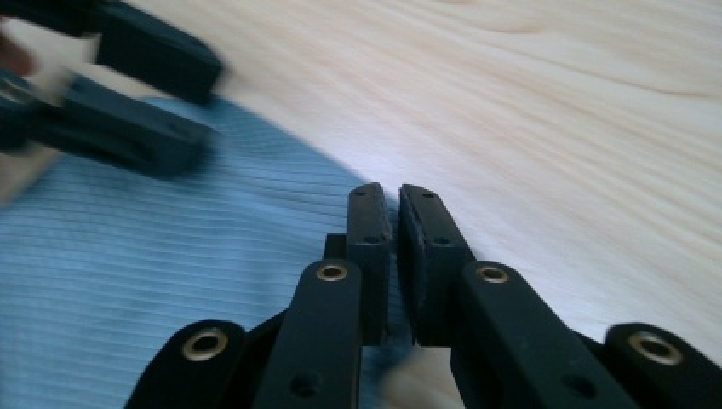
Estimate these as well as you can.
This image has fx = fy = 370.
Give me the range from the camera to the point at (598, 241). The camera is 11.0 centimetres from the point at (598, 241).
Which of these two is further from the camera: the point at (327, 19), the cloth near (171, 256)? The point at (327, 19), I'd say.
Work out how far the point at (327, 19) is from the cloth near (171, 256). It comes to 12.0 centimetres.
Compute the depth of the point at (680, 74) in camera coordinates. That's 13.7 centimetres.
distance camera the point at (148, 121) Around 10.7 centimetres.
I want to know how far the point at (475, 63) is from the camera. 14.7 centimetres.
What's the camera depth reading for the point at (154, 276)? Maybe 11.4 centimetres.
